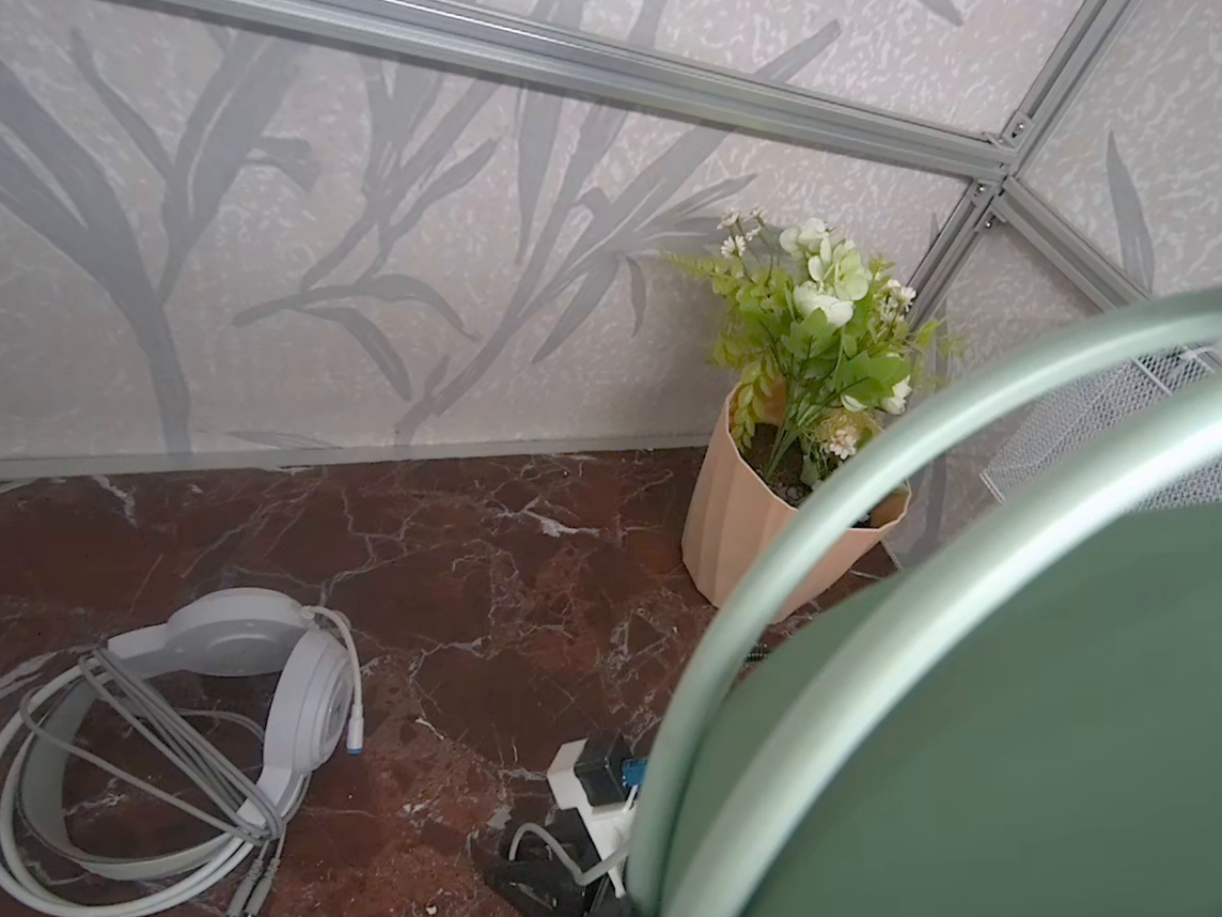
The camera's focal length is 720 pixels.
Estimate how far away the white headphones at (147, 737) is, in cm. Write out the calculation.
True size ≈ 18.3 cm
Opposite edges: (55, 678), (284, 825)
Apparent size = √((284 − 55)² + (825 − 678)²) = 272 px
Distance from the camera = focal length × true size / apparent size = 720 × 18.3 / 272 = 48.4 cm
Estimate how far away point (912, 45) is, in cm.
67.0
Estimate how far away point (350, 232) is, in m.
0.61
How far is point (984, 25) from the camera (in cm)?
68.0
